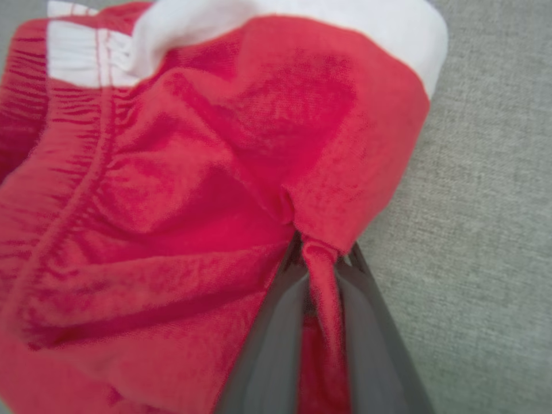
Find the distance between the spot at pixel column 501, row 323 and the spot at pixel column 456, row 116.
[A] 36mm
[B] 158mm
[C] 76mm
[C]
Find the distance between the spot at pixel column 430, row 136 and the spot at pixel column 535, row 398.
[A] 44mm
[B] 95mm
[B]
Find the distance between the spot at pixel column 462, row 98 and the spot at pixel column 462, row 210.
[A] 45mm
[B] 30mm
[A]
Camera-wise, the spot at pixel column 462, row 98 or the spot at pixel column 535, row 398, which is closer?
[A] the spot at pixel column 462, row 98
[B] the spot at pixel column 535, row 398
[B]
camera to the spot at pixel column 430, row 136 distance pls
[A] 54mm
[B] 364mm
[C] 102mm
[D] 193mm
[C]
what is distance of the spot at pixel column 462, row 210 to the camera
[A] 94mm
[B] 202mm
[A]
